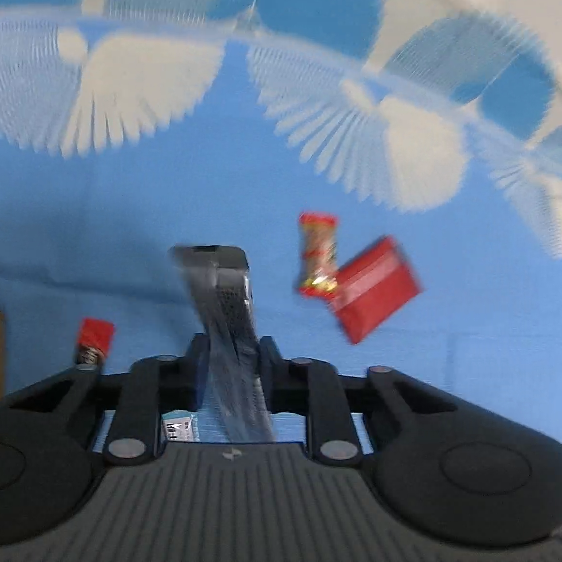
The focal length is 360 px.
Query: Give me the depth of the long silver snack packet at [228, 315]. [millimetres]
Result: Around 138 mm.
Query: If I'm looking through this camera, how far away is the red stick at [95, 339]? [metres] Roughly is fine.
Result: Around 0.22 m.
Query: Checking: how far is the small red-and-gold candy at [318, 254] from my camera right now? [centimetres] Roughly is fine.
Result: Around 26 cm.
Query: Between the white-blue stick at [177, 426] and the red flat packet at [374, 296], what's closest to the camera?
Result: The white-blue stick.
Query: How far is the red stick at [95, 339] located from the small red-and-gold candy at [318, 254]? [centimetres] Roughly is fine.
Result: Around 17 cm.
